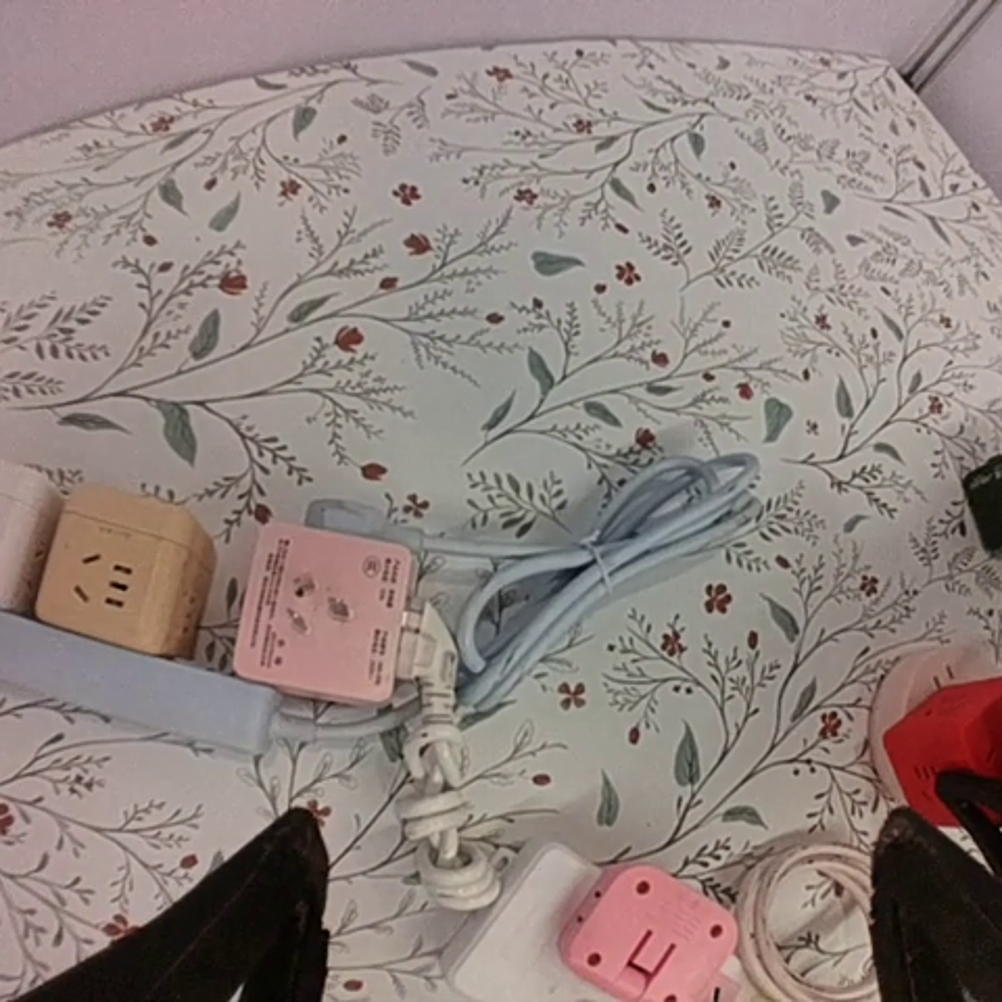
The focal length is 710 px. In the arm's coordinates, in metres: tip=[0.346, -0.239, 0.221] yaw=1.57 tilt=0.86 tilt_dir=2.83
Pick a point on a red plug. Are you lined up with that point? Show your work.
Red plug: at (977, 729)
Spot straight below the gripper: (440, 790)
Offset right in the picture ≈ 0.235 m
Offset up in the picture ≈ 0.017 m
Picture right, in the arm's axes = (cos(yaw), sin(yaw)) = (cos(1.57), sin(1.57)) = (0.001, 1.000)
Picture up, in the arm's axes = (-sin(yaw), cos(yaw)) = (-1.000, 0.001)
Move = offset right · picture right + offset up · picture up = 0.235 · (0.001, 1.000) + 0.017 · (-1.000, 0.001) = (-0.017, 0.235) m
Target = tip + move = (0.346, -0.239) + (-0.017, 0.235) = (0.329, -0.004) m
Distance to move = √((-0.017)² + 0.235²) = 0.236 m
Lined up (within 0.02 m)? 0.236 ≥ 0.02, so no
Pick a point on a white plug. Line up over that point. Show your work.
White plug: at (1, 510)
Spot straight below the gripper: (440, 790)
Offset right in the picture ≈ -0.190 m
Offset up in the picture ≈ 0.085 m
Picture right, in the arm's axes = (cos(yaw), sin(yaw)) = (cos(1.57), sin(1.57)) = (0.001, 1.000)
Picture up, in the arm's axes = (-sin(yaw), cos(yaw)) = (-1.000, 0.001)
Move = offset right · picture right + offset up · picture up = -0.190 · (0.001, 1.000) + 0.085 · (-1.000, 0.001) = (-0.085, -0.190) m
Target = tip + move = (0.346, -0.239) + (-0.085, -0.190) = (0.261, -0.429) m
Distance to move = √((-0.085)² + (-0.190)²) = 0.208 m
Lined up before the move (within 0.02 m)? 0.208 ≥ 0.02, so no
